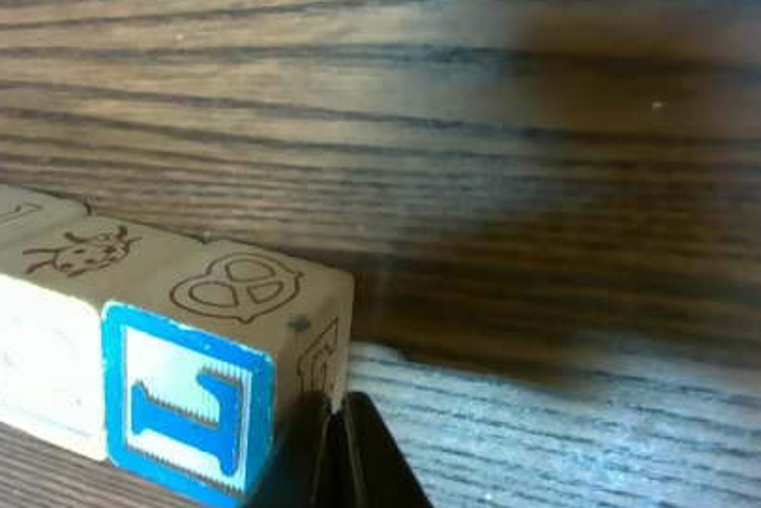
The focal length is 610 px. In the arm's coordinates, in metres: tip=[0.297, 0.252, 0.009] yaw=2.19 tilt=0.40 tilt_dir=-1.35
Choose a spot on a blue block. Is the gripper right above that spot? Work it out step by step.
Blue block: at (190, 381)
Going straight down, the gripper lands at: (367, 368)
Gap right in the picture ≈ -0.017 m
Gap up in the picture ≈ 0.011 m, after correcting for the viewing angle (in raw pixels, the point is below the landing spot)
Picture right, in the arm's axes = (cos(yaw), sin(yaw)) = (cos(2.19), sin(2.19)) = (-0.580, 0.814)
Picture up, in the arm's axes = (-sin(yaw), cos(yaw)) = (-0.814, -0.580)
Move = gap right × picture right + gap up × picture up = -0.017 × (-0.580, 0.814) + 0.011 × (-0.814, -0.580) = (0.001, -0.020) m
New position = tip + move = (0.297, 0.252) + (0.001, -0.020) = (0.298, 0.232) m
Distance to move = √(0.001² + (-0.020)²) = 0.02002 m
Lined up (within 0.02 m)? 0.02002 ≥ 0.02, so no
